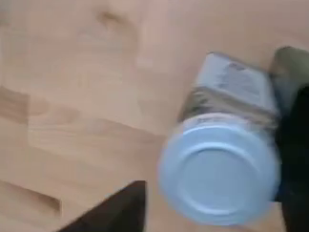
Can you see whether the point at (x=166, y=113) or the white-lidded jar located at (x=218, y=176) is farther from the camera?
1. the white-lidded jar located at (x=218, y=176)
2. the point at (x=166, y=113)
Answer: 2.
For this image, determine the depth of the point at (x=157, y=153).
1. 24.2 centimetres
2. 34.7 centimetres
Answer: 1.
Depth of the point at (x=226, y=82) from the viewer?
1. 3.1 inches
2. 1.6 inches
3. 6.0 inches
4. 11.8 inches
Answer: 3.
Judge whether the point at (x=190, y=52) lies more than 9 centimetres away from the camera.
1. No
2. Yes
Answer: 2.
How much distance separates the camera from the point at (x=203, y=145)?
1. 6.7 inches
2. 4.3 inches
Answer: 2.
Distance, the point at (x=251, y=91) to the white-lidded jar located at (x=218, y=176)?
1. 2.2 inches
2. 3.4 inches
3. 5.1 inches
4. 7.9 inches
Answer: 1.
